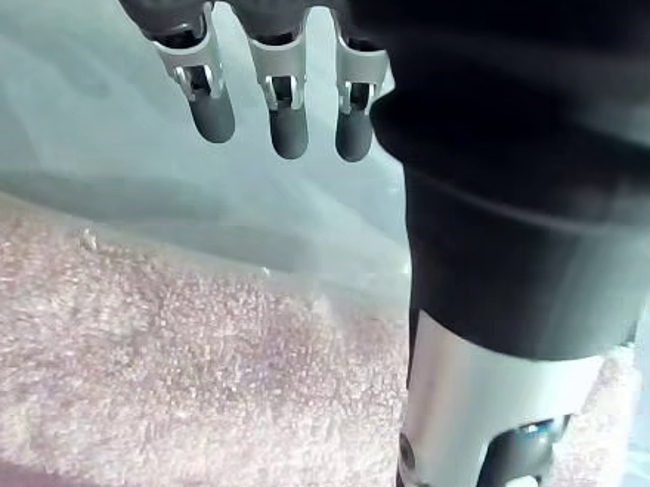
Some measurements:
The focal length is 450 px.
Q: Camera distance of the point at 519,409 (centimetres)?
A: 6.1
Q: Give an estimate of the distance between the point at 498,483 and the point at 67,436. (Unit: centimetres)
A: 14.8
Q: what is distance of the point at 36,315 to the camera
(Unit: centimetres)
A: 16.6
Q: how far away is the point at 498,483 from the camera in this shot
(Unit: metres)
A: 0.070
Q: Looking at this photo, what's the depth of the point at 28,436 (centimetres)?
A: 16.0
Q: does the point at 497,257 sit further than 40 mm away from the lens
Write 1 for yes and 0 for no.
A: 1
